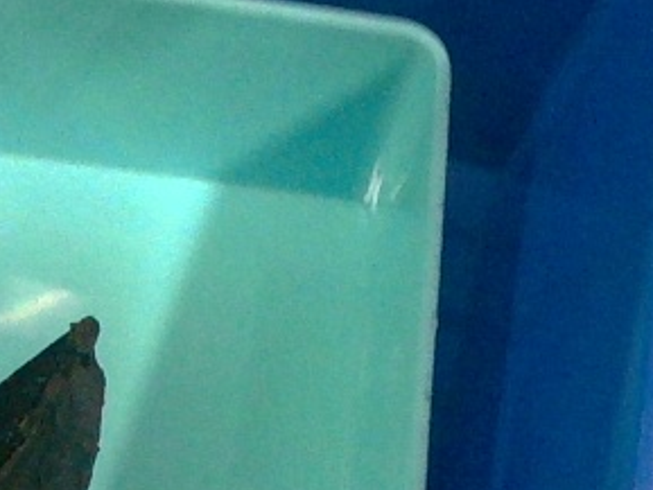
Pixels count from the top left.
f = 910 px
Is point (x=317, y=387) in excess of 20 centimetres from the lens?
Options: No | Yes
Yes

Is point (x=532, y=91) in excess of 44 centimetres from the lens?
Options: Yes | No
No

Is point (x=35, y=10) in excess of 10 centimetres from the lens?
Options: Yes | No
Yes

Is point (x=340, y=274) in excess of 10 centimetres from the lens?
Options: No | Yes
Yes

Is point (x=227, y=283) in excess of 59 centimetres from the lens?
Options: Yes | No
No

Is point (x=536, y=136) in excess of 46 centimetres from the lens?
Options: No | Yes
No

